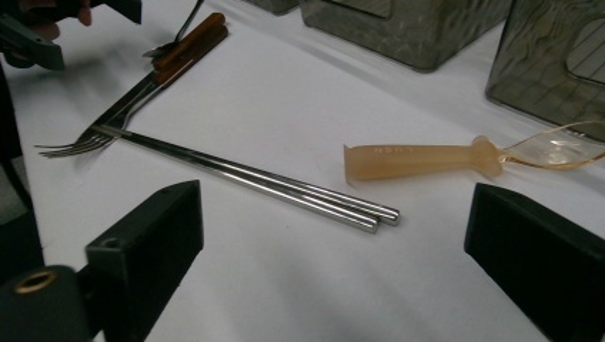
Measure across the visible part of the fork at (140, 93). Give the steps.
Physical size ≈ 18.9 cm
Edge pixels: (57, 156), (226, 29)
Size in the image = sqrt((226 - 57)^2 + (156 - 29)^2) = 211 px
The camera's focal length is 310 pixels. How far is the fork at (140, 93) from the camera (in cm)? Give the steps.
Distance from the camera = focal length * physical size / size in the image = 310 * 18.9 / 211 = 27.8 cm
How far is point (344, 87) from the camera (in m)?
0.229
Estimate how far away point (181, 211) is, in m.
0.079
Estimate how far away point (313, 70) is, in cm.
25.1
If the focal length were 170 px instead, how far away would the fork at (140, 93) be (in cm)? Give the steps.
Distance from the camera = focal length * physical size / size in the image = 170 * 18.9 / 211 = 15.2 cm
